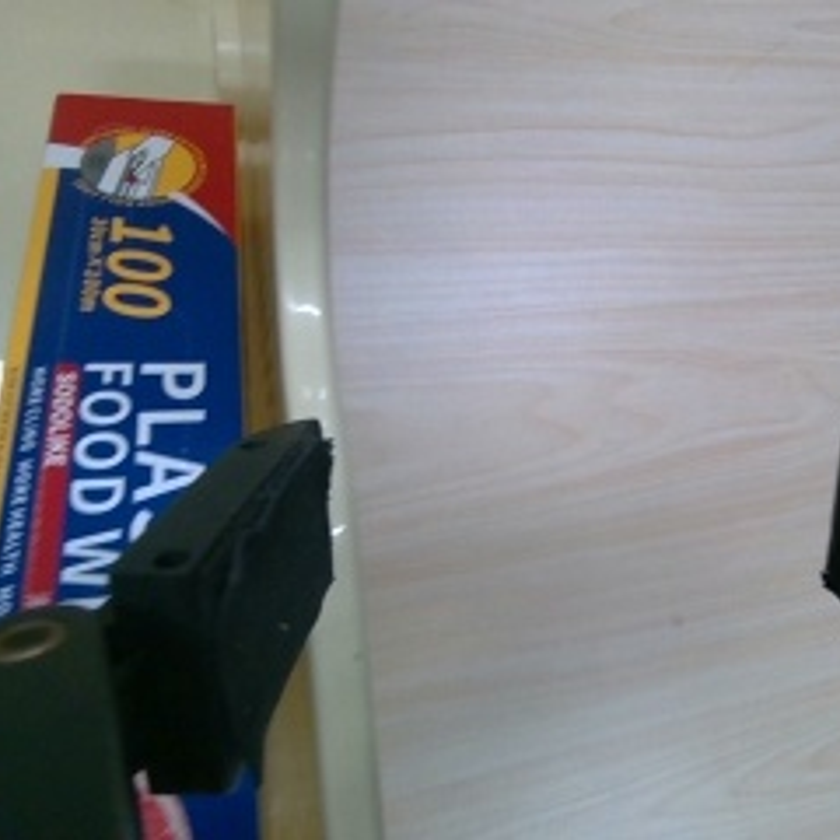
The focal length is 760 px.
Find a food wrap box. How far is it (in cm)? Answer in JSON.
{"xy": [117, 418], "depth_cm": 16.8}
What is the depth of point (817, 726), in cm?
35.0
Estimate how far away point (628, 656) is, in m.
0.321
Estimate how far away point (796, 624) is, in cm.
34.9
